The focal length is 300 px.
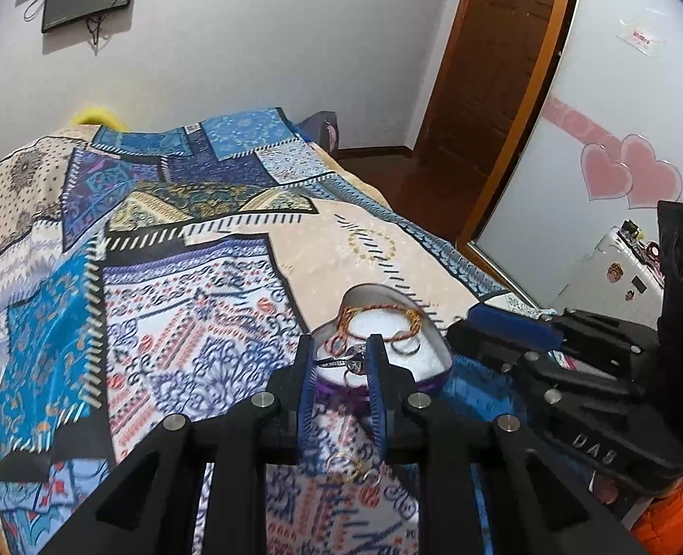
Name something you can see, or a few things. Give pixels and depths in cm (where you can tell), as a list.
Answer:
- purple heart-shaped tin [430, 376]: 17.3 cm
- gold ring [351, 469]
- wooden door [494, 82]: 129.2 cm

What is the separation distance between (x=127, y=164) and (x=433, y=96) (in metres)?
1.948

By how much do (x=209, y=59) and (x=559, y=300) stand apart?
5.278 ft

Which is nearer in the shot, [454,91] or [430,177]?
[454,91]

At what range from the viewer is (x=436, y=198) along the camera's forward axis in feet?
5.751

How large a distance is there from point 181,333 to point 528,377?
8.59 inches

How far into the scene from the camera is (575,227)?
0.821 m

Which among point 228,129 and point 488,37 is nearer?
point 228,129

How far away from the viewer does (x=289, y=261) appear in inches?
10.94

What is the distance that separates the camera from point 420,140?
76.34 inches

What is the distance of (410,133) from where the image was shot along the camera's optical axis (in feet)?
6.522

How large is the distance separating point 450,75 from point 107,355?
2136 millimetres

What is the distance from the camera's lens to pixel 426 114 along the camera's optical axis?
1807mm

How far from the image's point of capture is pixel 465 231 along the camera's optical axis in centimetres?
123.1

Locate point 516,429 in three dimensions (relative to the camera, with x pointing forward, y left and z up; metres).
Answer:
(0.063, -0.048, -0.042)

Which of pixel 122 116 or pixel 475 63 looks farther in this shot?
pixel 475 63

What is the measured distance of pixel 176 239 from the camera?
0.799 feet

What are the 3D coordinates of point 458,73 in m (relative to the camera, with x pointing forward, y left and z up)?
(1.458, -0.762, 1.317)
